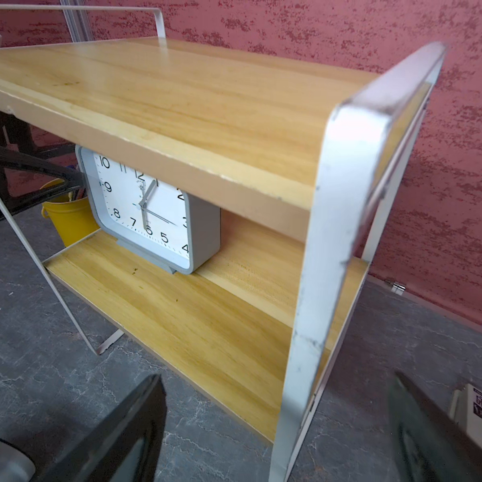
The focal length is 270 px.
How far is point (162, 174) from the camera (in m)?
0.10
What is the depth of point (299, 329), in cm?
9.5
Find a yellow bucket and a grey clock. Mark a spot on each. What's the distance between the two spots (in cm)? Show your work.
Yellow bucket: pixel (69, 213), depth ≈ 44.8 cm
Grey clock: pixel (160, 221), depth ≈ 27.4 cm
Difference in the image plane ≈ 22.4 cm
Depth difference = 44.8 - 27.4 = 17.4 cm
Total distance = √(difference in the image plane² + depth difference²) = √(22.4² + 17.4²) = 28.4 cm
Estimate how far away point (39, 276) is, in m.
0.47
